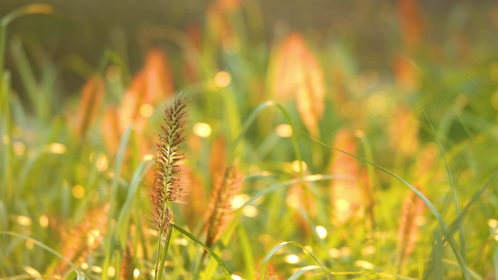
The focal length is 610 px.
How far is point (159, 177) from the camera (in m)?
0.45
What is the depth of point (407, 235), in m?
0.55
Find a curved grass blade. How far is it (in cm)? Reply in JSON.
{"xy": [426, 203], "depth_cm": 49.6}
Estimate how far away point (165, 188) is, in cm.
44.3
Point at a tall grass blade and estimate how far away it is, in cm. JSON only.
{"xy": [454, 191], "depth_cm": 50.6}
